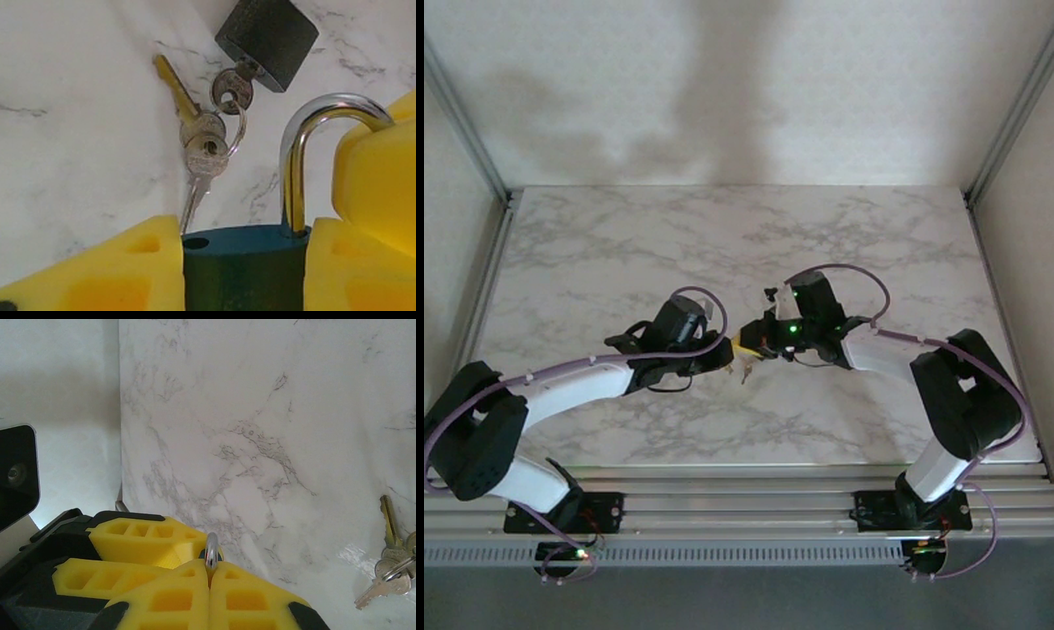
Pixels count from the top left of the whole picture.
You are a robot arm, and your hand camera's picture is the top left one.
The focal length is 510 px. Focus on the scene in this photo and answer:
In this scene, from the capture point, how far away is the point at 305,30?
0.181 metres

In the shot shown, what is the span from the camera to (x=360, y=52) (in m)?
0.216

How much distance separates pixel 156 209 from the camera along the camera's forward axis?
0.174 meters

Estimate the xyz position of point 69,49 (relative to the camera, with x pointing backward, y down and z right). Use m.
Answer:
(-0.151, -0.031, -0.041)

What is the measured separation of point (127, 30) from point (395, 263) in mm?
112

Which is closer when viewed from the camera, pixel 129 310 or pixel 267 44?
pixel 129 310

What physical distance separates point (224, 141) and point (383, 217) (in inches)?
3.97

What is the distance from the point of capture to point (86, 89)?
155mm

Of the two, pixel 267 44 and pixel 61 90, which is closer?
pixel 61 90

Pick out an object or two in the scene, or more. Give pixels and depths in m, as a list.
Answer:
- green padlock (242,303): 0.087 m
- black padlock (267,32): 0.172 m

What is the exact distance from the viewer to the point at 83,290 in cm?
7.6

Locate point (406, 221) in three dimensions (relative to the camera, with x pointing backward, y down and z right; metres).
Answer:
(-0.080, 0.010, 0.031)

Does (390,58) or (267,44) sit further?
(390,58)

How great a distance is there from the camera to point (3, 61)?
0.466ft

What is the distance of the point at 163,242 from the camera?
0.279 feet

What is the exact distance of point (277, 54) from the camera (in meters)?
0.175

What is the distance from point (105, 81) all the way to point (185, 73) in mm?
28

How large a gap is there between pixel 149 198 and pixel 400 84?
133 millimetres
